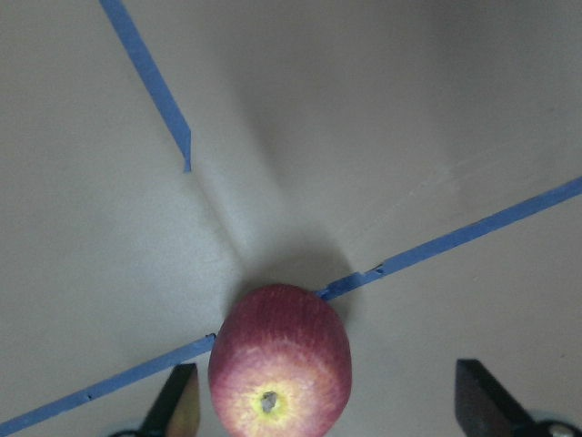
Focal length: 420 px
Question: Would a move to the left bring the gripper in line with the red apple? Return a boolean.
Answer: true

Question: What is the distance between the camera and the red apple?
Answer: 177 millimetres

